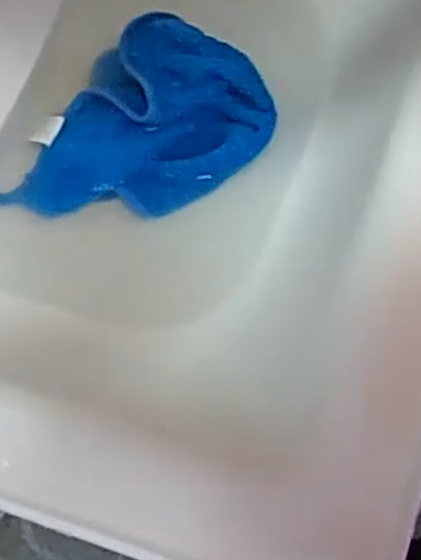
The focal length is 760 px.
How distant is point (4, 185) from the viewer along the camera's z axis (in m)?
0.581

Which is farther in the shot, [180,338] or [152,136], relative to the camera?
[152,136]

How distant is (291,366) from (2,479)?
18.4cm

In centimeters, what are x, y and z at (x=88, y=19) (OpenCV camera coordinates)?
(-9.6, -20.4, 61.1)

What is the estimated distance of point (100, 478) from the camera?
0.390 m

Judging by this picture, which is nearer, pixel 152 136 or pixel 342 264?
pixel 342 264

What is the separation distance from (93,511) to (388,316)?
222mm

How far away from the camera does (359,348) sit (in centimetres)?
47.0

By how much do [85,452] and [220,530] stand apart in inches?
3.27

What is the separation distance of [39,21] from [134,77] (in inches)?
3.33

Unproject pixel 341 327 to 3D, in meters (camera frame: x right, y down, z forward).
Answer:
(0.085, 0.031, 0.487)

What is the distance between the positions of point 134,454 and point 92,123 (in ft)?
0.899

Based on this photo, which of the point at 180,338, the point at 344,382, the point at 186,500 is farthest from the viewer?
the point at 180,338

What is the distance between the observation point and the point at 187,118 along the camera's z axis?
1.889 feet

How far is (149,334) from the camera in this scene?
0.511m

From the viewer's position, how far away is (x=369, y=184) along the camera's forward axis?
20.98 inches

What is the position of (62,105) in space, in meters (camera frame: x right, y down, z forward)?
(-0.117, -0.137, 0.612)

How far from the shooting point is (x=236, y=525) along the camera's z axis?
378mm

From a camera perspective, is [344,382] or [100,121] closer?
[344,382]

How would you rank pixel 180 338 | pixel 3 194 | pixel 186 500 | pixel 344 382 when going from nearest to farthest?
pixel 186 500
pixel 344 382
pixel 180 338
pixel 3 194

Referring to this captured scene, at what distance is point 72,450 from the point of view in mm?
400

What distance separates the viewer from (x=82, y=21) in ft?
2.002

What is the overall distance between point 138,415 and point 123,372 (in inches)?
1.90
